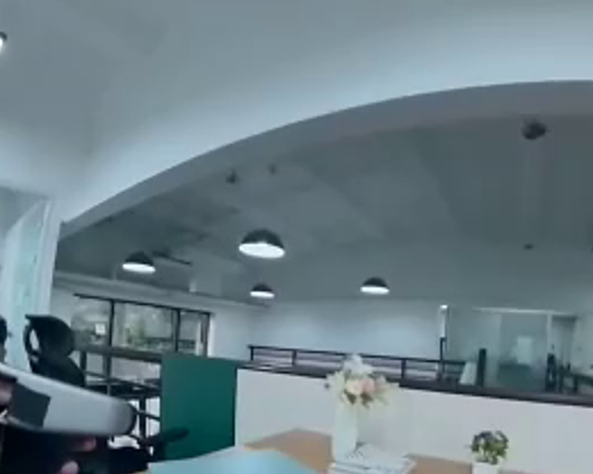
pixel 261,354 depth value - 7.17 m
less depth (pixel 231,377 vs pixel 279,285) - pixel 231,377
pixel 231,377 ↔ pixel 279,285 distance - 5.95 m
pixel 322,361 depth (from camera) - 6.56 m
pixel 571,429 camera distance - 0.65 m
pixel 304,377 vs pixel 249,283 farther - pixel 249,283
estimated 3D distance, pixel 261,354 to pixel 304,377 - 6.30 m
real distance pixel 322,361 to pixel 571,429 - 6.22 m
